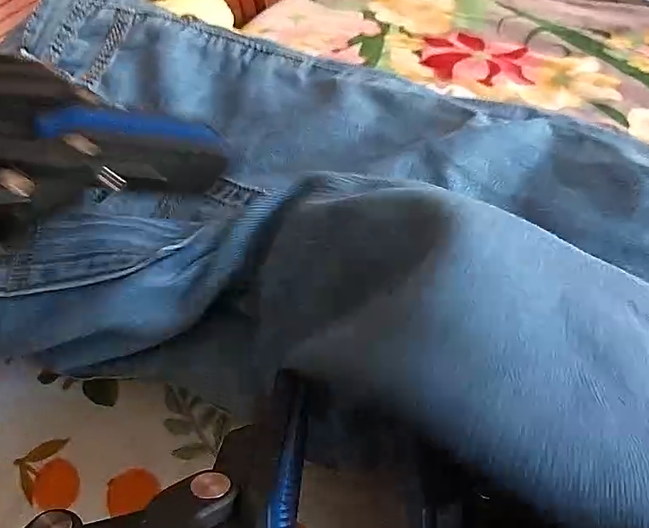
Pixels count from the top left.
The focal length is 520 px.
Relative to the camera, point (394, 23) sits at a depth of 101.3 centimetres.
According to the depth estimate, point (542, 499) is 6.8 centimetres from the camera.
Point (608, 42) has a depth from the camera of 87.2 centimetres.
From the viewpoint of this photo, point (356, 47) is 93.9 centimetres away.
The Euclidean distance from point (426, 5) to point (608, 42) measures 39.3 centimetres.
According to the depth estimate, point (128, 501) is 15.9 centimetres from the camera.
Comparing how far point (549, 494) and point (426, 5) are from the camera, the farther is point (426, 5).
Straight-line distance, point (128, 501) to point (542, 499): 14.0 centimetres.
